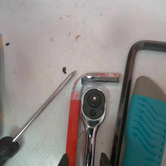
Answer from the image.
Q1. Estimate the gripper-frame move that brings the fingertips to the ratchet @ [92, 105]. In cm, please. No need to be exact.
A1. 1 cm to the right; 3 cm up; 3 cm forward

